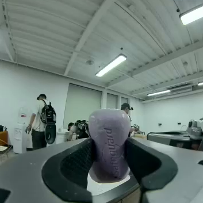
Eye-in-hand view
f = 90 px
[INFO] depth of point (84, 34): 138.1 centimetres
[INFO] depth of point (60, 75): 313.4 centimetres
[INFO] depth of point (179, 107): 362.3 centimetres
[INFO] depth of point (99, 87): 403.7 centimetres
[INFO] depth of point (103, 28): 136.9 centimetres
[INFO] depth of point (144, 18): 102.5 centimetres
